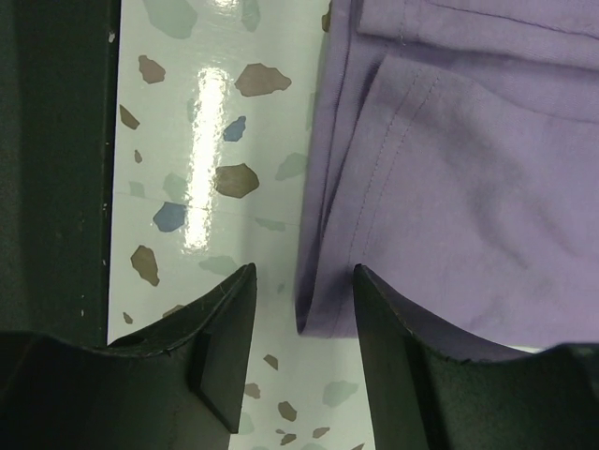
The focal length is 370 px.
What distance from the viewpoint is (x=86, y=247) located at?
0.517ft

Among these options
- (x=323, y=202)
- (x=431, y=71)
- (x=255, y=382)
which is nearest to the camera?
(x=431, y=71)

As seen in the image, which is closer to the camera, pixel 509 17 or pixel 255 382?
pixel 509 17

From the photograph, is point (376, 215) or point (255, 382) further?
point (255, 382)

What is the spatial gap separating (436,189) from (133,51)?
0.433ft

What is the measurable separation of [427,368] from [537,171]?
13.0 centimetres

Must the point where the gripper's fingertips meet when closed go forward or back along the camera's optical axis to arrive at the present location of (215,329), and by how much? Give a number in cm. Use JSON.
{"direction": "back", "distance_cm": 6.2}

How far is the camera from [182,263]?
16.3cm

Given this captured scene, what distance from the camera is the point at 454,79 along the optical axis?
135mm

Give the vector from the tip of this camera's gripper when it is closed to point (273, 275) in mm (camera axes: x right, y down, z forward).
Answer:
(-14, 2, 17)

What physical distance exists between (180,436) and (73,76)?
0.13 metres

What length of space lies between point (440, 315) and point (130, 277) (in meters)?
0.14

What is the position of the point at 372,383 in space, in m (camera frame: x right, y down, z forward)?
(0.020, 0.047, 0.112)

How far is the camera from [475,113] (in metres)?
0.14

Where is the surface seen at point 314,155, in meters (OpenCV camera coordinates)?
(0.003, -0.031, 0.151)

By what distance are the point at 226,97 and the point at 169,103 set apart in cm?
2.2

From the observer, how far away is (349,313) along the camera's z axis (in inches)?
6.61

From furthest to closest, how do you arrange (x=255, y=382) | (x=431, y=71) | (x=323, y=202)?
1. (x=255, y=382)
2. (x=323, y=202)
3. (x=431, y=71)

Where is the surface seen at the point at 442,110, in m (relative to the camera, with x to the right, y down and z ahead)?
(0.052, -0.046, 0.141)

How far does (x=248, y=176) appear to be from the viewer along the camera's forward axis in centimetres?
15.3

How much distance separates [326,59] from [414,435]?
12.6cm

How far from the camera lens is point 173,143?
147 mm

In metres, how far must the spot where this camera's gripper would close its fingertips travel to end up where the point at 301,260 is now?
0.01

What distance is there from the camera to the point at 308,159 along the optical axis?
0.15 metres

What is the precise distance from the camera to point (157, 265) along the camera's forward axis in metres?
0.16

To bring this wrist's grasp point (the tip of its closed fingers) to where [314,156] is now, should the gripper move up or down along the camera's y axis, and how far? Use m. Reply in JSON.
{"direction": "up", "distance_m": 0.048}

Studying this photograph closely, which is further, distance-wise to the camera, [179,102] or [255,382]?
[255,382]
